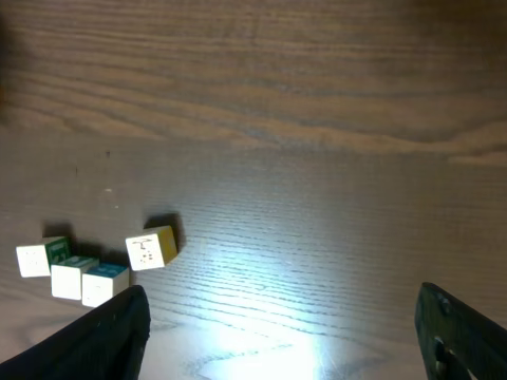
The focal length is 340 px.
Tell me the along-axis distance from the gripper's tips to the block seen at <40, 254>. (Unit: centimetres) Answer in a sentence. The axial distance from the jaws to the block seen at <40, 254> is 18.4 cm.
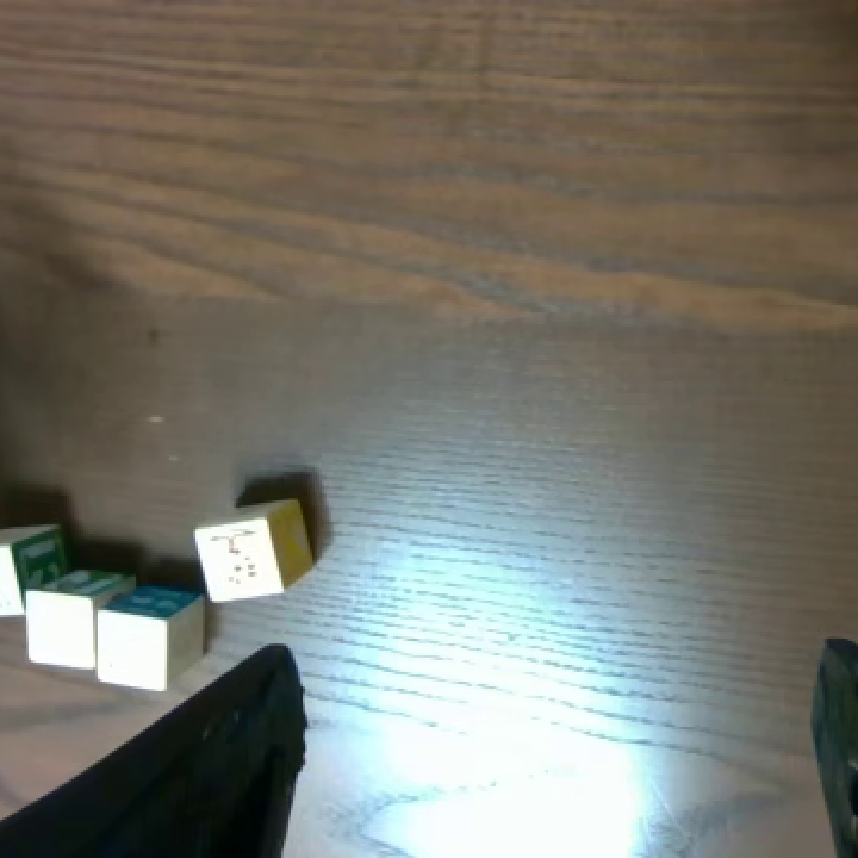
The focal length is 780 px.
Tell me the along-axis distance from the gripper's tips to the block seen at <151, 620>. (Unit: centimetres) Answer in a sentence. The axial distance from the jaws to the block seen at <151, 620> is 17.0 cm.
